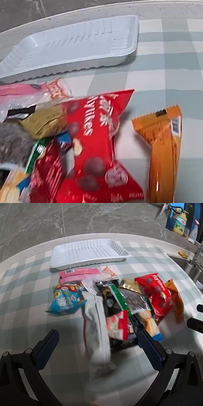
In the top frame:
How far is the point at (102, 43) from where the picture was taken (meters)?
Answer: Maybe 0.434 m.
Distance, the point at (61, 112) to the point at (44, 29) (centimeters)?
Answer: Around 36.9 cm, point to point.
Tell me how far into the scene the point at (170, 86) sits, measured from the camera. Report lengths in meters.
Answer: The camera is 0.281 m from the point at (170, 86).
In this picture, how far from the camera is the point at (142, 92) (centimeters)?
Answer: The camera is 28.2 cm from the point at (142, 92).
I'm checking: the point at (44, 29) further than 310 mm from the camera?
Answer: yes
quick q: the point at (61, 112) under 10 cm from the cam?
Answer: no
